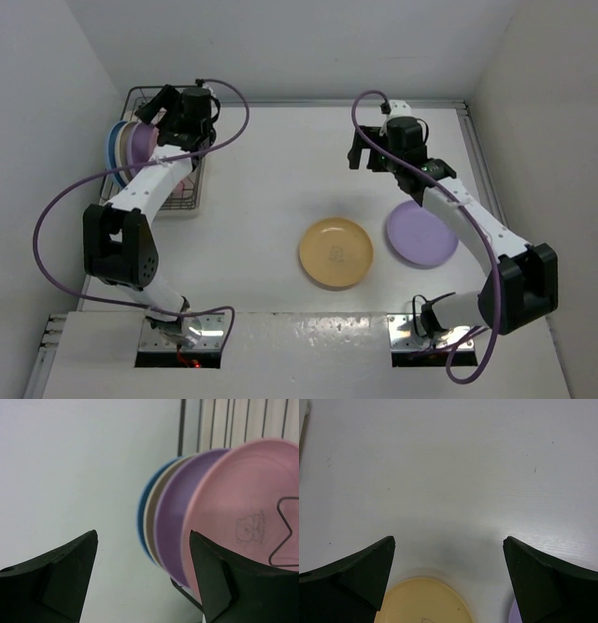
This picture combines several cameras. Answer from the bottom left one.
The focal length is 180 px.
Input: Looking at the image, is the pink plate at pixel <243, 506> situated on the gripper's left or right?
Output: Right, no doubt.
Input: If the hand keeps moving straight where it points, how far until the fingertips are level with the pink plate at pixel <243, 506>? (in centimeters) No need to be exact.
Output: That'd be 4 centimeters.
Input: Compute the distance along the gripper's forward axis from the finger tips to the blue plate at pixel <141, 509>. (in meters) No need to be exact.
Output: 0.09 meters ahead.
